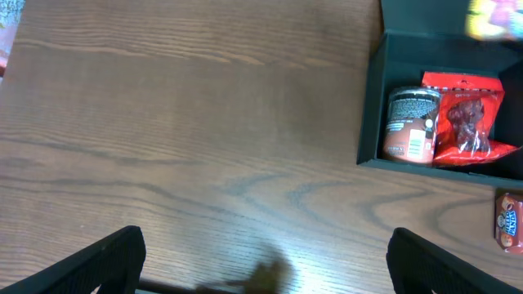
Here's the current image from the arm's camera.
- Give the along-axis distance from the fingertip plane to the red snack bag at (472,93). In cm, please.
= 30.3
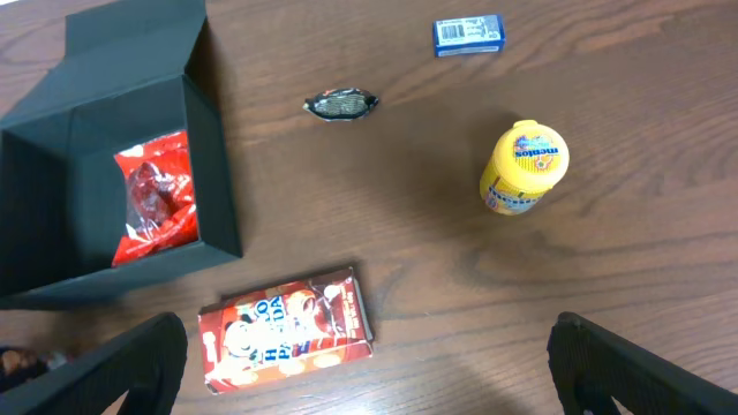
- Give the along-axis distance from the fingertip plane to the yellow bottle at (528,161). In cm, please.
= 20.7
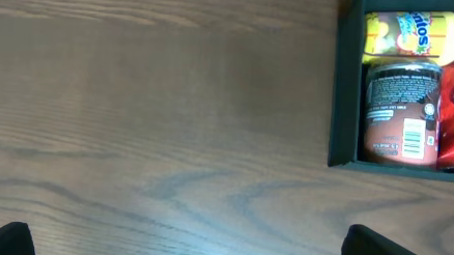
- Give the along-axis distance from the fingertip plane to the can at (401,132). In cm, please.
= 21.1
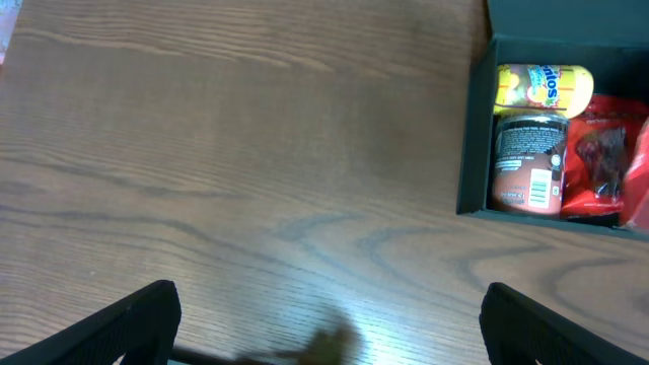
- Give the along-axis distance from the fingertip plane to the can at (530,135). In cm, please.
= 24.9
